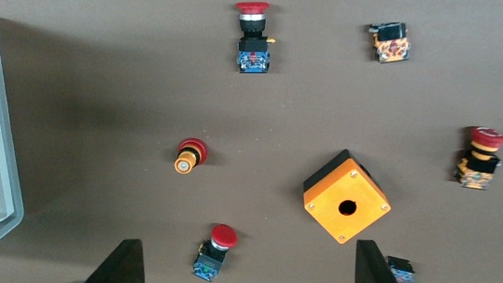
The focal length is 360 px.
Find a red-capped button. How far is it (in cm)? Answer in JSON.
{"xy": [224, 235], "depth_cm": 49.5}
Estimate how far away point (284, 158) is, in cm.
48.0
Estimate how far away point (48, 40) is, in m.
0.441
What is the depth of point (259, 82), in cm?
45.0
